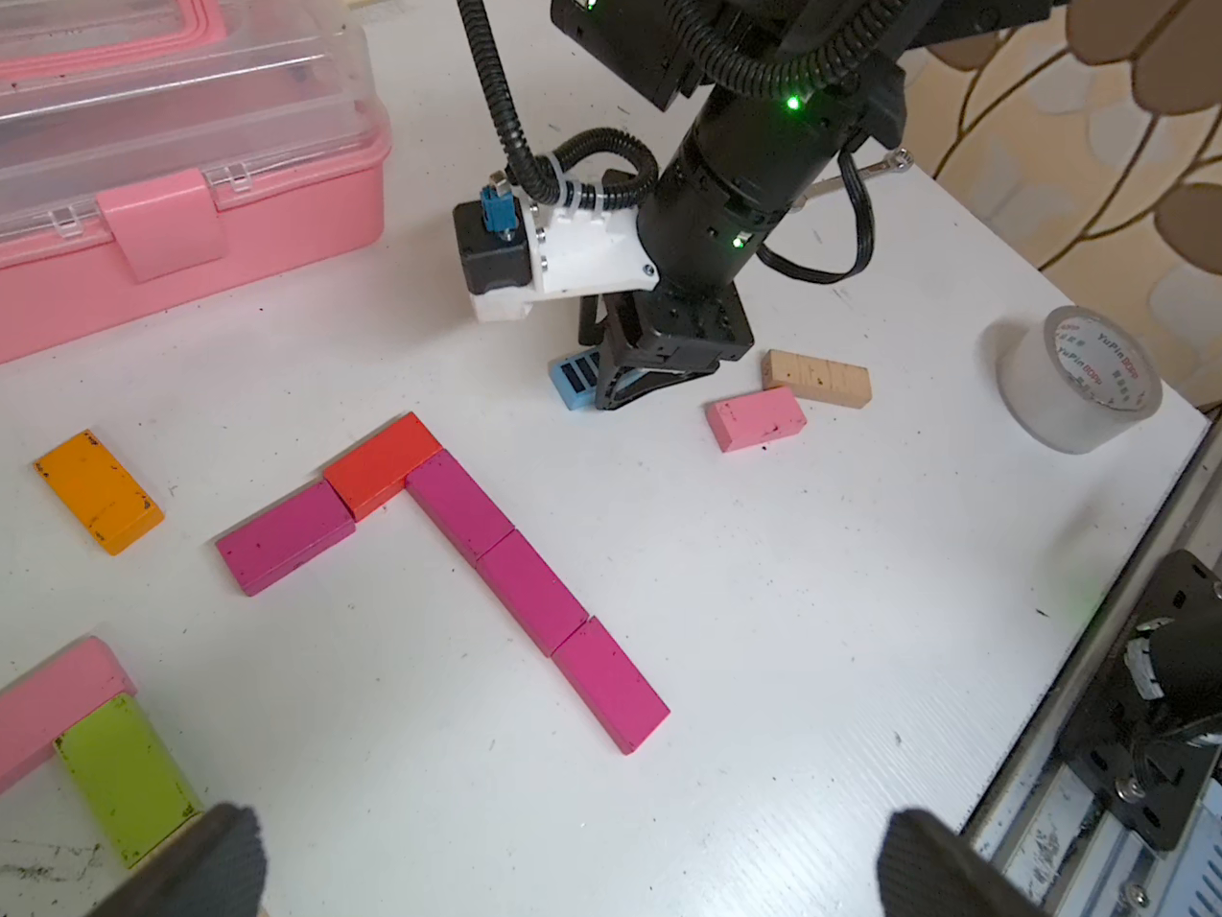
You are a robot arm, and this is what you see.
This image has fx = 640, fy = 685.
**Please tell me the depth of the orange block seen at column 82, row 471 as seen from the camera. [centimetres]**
About 31.4cm.

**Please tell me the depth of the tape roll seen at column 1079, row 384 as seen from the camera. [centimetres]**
About 48.3cm.

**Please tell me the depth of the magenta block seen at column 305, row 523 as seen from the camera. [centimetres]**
About 32.6cm.

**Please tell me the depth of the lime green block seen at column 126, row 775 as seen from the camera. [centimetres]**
About 26.3cm.

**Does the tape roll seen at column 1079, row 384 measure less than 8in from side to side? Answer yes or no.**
yes

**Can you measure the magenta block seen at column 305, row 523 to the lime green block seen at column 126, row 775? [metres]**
The distance is about 0.121m.

